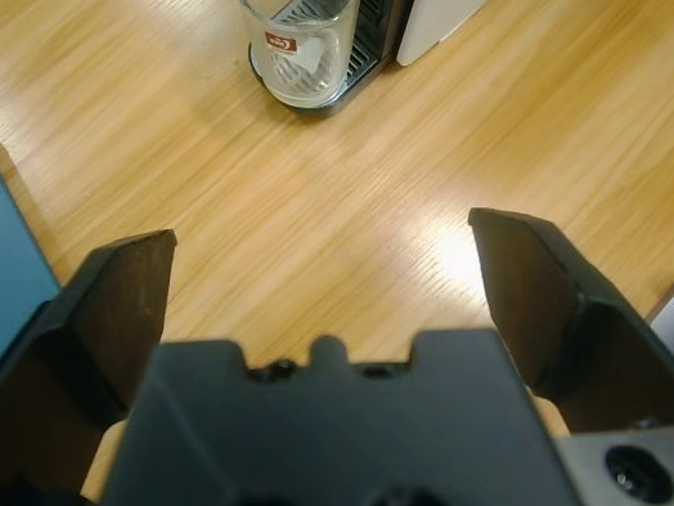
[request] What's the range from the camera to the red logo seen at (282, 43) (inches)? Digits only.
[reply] 8.3
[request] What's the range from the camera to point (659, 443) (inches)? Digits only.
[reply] 2.0
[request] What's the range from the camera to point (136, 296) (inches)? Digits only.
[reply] 3.9
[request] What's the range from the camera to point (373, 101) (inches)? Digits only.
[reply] 12.4
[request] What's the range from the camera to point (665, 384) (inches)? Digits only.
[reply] 2.5
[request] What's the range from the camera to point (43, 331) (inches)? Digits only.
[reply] 2.7
